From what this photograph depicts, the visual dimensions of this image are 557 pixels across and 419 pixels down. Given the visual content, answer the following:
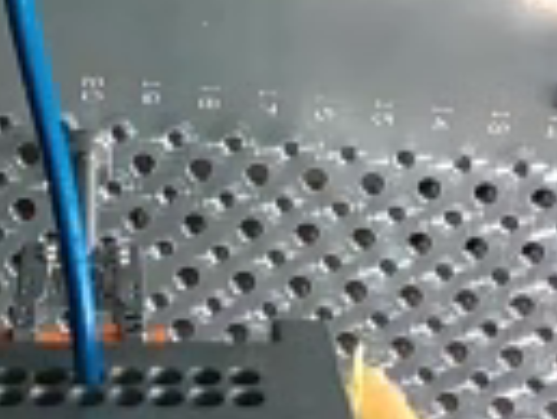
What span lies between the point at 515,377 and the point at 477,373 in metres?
0.014

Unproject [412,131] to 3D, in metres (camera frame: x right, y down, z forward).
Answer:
(0.045, -0.027, 0.456)

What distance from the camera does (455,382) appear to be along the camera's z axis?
1.596ft

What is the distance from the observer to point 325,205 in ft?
1.508

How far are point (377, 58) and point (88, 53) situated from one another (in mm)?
97

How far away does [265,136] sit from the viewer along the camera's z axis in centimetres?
44.9

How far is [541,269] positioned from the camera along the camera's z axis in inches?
18.80

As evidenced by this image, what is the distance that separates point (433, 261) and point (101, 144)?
126 mm

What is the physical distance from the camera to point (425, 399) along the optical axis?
0.488 meters

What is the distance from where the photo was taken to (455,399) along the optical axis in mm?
491

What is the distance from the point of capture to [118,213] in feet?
1.477

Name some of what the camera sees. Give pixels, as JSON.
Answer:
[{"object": "connector", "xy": [127, 416]}]

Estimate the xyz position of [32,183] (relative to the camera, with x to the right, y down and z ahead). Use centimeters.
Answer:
(-8.5, -0.9, 44.3)

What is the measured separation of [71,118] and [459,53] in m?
0.133

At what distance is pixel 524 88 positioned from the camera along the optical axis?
0.457 m
